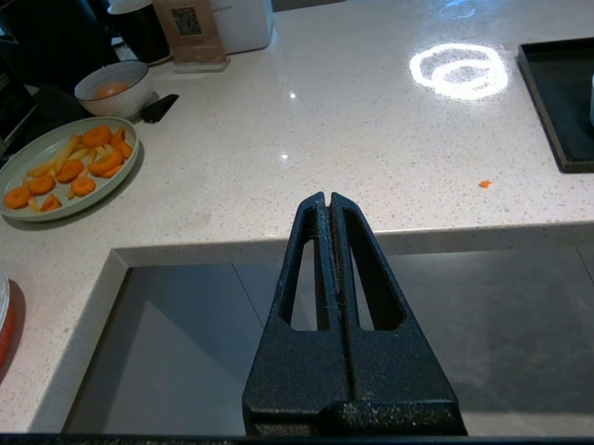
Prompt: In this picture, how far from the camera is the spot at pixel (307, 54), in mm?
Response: 672 mm.

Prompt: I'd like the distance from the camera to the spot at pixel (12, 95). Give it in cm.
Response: 58 cm.

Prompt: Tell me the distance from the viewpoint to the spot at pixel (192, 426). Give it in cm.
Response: 63 cm.

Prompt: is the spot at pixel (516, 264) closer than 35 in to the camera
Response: No.

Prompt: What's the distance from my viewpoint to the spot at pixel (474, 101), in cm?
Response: 51 cm.

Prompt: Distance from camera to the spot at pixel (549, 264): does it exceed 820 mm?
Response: Yes.

